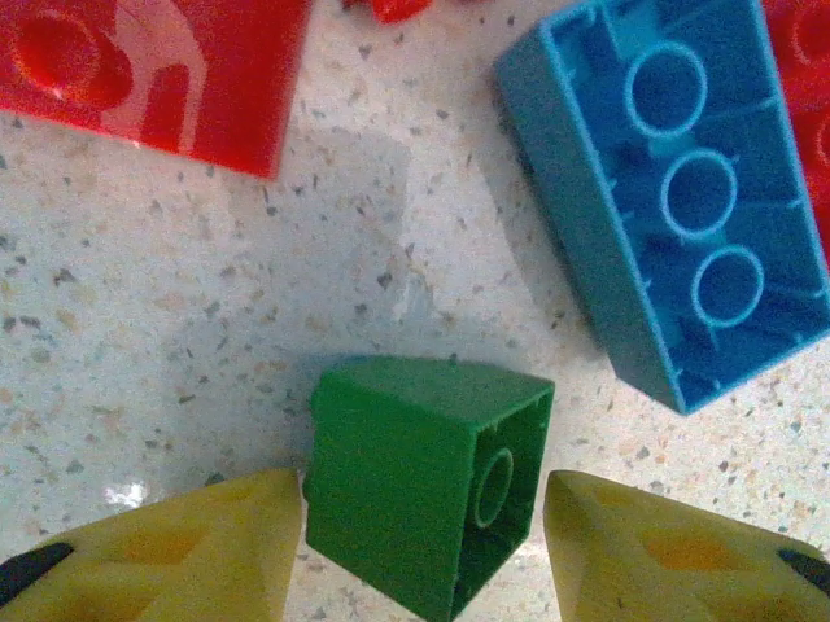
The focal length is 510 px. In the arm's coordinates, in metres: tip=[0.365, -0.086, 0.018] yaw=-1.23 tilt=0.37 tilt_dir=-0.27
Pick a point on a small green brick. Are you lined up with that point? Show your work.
Small green brick: pixel (415, 493)
Spot straight below the gripper: (421, 495)
Offset right in the image ≈ -0.005 m
Offset up in the image ≈ 0.010 m
Image right, in the arm's axes = (cos(yaw), sin(yaw)) = (cos(-1.23), sin(-1.23)) = (0.334, -0.942)
Image up, in the arm's axes = (-sin(yaw), cos(yaw)) = (0.942, 0.334)
Move = offset right × image right + offset up × image up = -0.005 × (0.334, -0.942) + 0.010 × (0.942, 0.334) = (0.008, 0.008) m
Goal = tip + move = (0.365, -0.086) + (0.008, 0.008) = (0.373, -0.078) m
Length of the move = √(0.008² + 0.008²) = 0.011 m
Lined up (within 0.02 m)? 0.011 < 0.02, so yes
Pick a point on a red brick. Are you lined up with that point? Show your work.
Red brick: pixel (169, 65)
Spot straight below the gripper: (421, 495)
Offset right in the image ≈ -0.035 m
Offset up in the image ≈ 0.069 m
Image right, in the arm's axes = (cos(yaw), sin(yaw)) = (cos(-1.23), sin(-1.23)) = (0.334, -0.942)
Image up, in the arm's axes = (-sin(yaw), cos(yaw)) = (0.942, 0.334)
Move = offset right × image right + offset up × image up = -0.035 × (0.334, -0.942) + 0.069 × (0.942, 0.334) = (0.053, 0.056) m
Goal = tip + move = (0.365, -0.086) + (0.053, 0.056) = (0.418, -0.030) m
Length of the move = √(0.053² + 0.056²) = 0.077 m
Lined up (within 0.02 m)? 0.077 ≥ 0.02, so no
